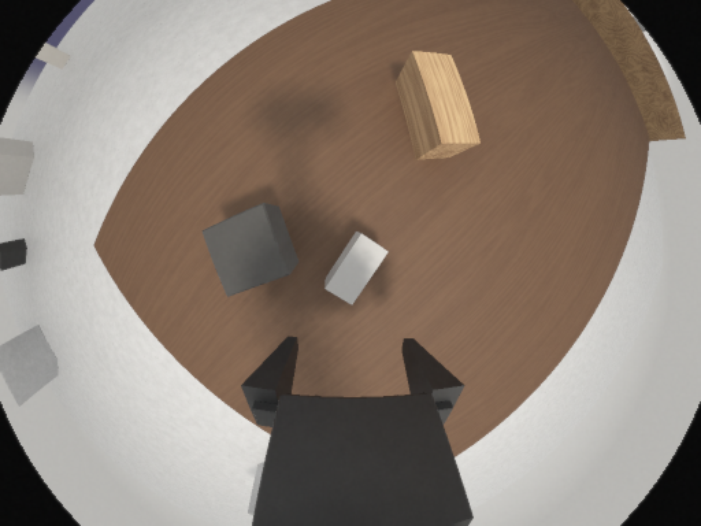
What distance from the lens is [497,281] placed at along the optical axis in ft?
0.720

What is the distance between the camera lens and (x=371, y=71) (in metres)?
0.170

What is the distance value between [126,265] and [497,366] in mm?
470

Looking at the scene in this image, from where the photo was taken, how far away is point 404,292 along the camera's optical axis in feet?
0.692

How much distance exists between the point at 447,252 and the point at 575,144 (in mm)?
295

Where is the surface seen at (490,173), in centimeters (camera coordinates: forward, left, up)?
(19.7, -14.3, 9.1)

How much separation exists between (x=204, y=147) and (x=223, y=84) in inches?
2.73

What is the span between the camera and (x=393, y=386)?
0.231 meters

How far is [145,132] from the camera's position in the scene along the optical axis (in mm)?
719

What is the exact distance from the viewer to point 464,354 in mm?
233

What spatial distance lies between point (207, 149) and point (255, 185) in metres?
0.064

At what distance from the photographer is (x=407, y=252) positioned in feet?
0.670

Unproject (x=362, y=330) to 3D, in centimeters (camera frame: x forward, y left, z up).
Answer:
(21.4, -1.1, -6.4)

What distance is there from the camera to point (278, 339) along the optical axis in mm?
209

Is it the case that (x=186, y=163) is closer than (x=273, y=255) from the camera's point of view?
No

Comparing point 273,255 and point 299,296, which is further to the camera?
point 299,296

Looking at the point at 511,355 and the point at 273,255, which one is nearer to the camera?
the point at 273,255
